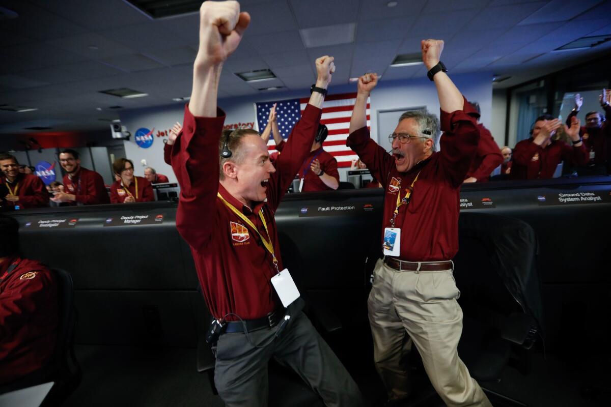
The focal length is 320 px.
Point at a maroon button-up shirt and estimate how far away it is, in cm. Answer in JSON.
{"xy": [222, 227], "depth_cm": 95.2}
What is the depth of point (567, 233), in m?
1.369
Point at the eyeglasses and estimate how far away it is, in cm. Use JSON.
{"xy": [403, 137], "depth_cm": 115.2}
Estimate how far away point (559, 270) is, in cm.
141.4
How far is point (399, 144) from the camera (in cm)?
116.8
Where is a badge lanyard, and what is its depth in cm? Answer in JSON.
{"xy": [254, 227], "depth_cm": 102.3}
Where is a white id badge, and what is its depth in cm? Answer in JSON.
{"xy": [285, 287], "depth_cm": 103.4}
